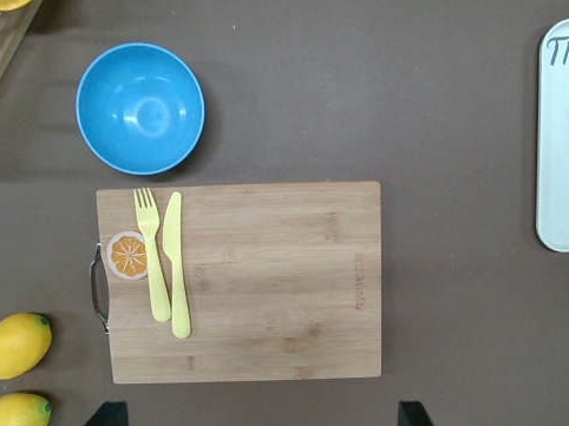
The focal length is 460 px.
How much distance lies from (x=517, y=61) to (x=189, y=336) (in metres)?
0.503

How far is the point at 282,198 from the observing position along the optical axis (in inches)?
20.98

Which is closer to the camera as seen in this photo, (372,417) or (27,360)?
(27,360)

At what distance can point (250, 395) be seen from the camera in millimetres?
564

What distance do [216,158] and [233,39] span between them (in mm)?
136

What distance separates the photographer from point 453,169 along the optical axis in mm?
541

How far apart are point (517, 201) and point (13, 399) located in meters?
0.645

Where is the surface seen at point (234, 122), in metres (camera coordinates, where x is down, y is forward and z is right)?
(-0.105, 0.540, -0.058)

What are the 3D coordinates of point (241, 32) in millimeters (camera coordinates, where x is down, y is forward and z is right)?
(-205, 533, -49)

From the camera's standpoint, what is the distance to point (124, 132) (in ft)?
1.717

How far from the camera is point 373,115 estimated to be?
53.8 cm

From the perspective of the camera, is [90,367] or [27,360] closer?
[27,360]

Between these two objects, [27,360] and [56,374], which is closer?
[27,360]

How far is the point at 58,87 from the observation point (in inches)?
21.26

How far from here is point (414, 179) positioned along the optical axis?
21.36 inches

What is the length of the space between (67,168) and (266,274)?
0.266 m

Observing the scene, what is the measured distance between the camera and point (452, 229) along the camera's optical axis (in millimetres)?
546

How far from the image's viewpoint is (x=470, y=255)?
548mm

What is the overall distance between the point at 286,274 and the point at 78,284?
0.255 m

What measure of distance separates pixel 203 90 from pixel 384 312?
341 millimetres

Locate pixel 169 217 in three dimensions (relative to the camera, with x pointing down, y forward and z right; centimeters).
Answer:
(0.6, 53.4, -13.3)
